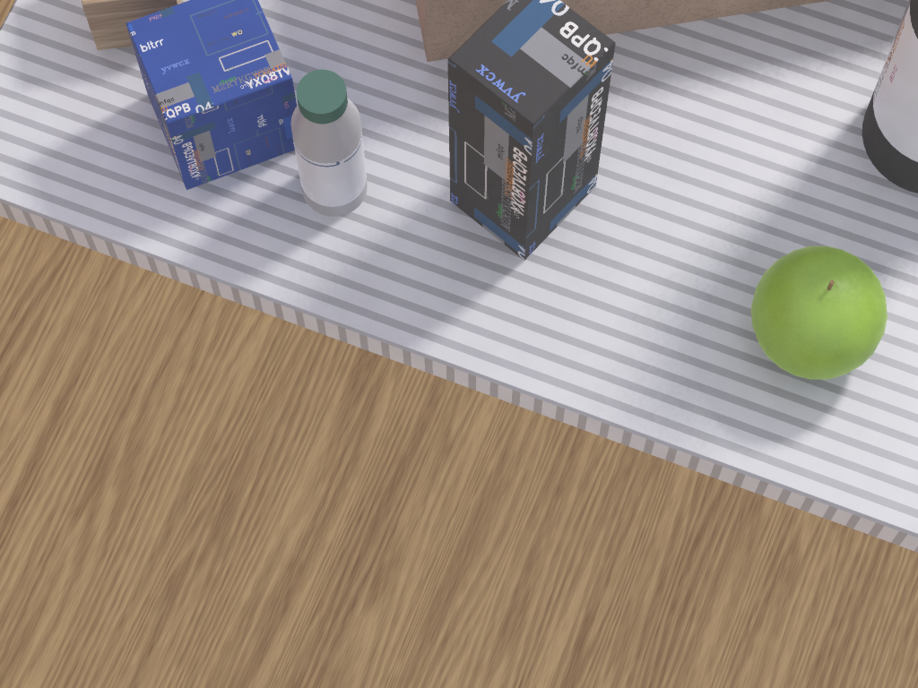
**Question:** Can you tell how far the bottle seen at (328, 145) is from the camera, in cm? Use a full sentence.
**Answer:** The bottle seen at (328, 145) lies at roughly 123 centimeters from the camera.

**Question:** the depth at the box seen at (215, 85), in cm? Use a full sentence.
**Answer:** Relative to the camera, the box seen at (215, 85) sits at a depth of 125 centimeters.

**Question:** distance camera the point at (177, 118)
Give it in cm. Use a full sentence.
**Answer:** Seen from the camera, the point at (177, 118) lies at a depth of 124 centimeters.

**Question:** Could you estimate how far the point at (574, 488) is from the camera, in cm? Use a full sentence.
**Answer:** The distance from the camera to the point at (574, 488) is 210 centimeters.

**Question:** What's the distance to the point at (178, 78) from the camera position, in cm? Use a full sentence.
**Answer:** Looking through the camera, the point at (178, 78) is about 125 centimeters away.

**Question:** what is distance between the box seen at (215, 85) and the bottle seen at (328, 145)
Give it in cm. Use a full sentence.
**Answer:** In the real scene, the box seen at (215, 85) and the bottle seen at (328, 145) are separated by 8 centimeters, point to point.

